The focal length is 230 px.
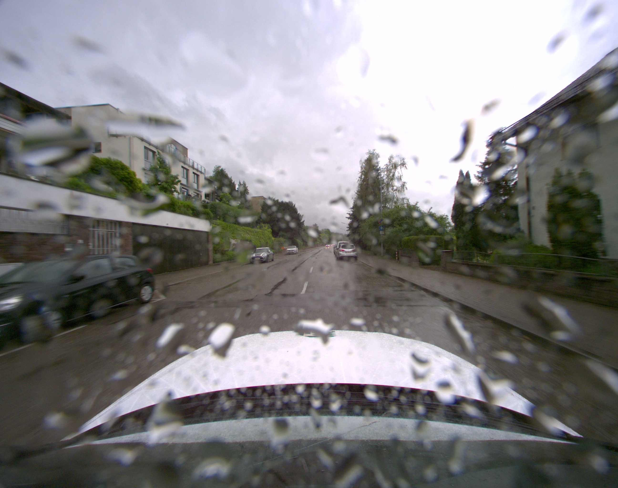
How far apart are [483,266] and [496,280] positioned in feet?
2.66

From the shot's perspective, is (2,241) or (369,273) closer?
(2,241)

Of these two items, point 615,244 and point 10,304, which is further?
point 615,244

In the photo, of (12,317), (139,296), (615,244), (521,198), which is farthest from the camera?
(521,198)

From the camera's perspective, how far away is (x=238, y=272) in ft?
44.9

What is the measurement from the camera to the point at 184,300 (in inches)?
269

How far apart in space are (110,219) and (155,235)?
294cm

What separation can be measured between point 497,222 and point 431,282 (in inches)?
429

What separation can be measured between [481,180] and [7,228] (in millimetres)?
23738

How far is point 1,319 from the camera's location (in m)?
4.03

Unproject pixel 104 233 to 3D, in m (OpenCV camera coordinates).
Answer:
(-9.57, -0.42, 10.58)

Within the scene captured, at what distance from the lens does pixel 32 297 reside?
13.0ft

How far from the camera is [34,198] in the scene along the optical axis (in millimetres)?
7465

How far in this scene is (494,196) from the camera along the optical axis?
1532 centimetres

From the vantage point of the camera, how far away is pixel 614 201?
311 inches

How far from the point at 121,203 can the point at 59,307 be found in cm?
818

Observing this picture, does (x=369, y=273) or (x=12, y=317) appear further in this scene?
(x=369, y=273)

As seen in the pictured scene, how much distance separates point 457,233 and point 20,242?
623 inches

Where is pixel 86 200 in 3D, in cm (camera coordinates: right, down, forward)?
(-897, -166, 916)

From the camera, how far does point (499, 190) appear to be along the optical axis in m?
15.1

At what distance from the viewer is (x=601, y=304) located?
188 inches

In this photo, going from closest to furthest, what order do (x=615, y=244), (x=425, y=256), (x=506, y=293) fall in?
(x=506, y=293) → (x=615, y=244) → (x=425, y=256)

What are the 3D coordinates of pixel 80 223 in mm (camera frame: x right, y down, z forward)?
(-8941, -728, 8884)
